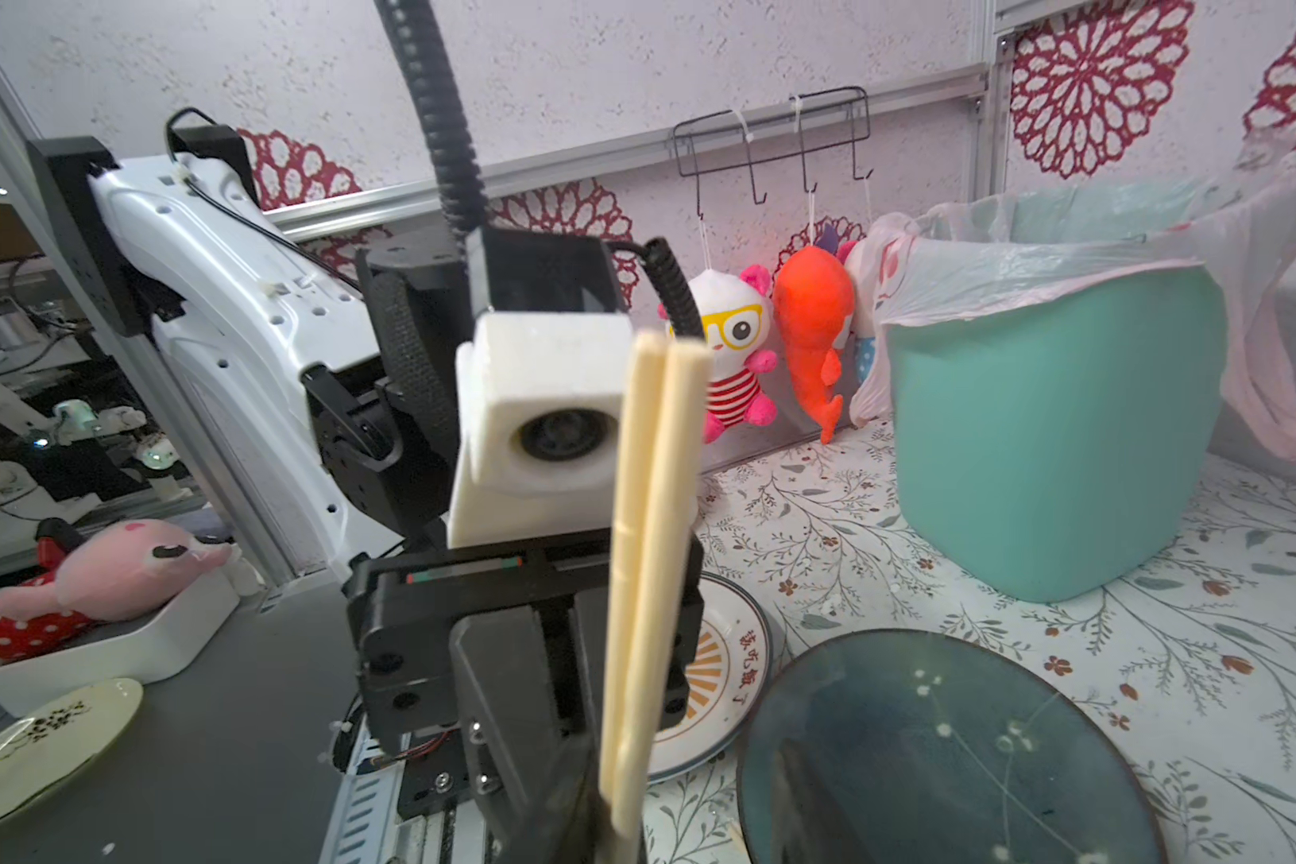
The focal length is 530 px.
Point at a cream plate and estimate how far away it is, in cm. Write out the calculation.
Location: (728, 670)
Edge pixels: (694, 765), (743, 591)
Size in the image = √((743 - 694)² + (765 - 591)²) = 181 px
Physical size ≈ 14.5 cm
Depth = focal length · physical size / size in the image = 530 · 14.5 / 181 = 42.5 cm
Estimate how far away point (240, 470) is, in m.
0.62
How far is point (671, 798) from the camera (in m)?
0.35
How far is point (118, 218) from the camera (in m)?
0.29
